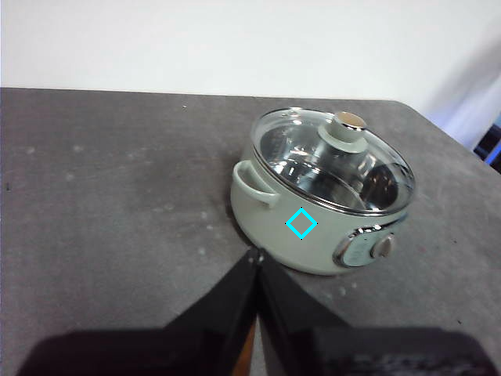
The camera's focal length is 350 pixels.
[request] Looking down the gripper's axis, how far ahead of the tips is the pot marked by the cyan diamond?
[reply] 267 millimetres
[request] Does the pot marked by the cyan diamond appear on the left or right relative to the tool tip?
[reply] Right
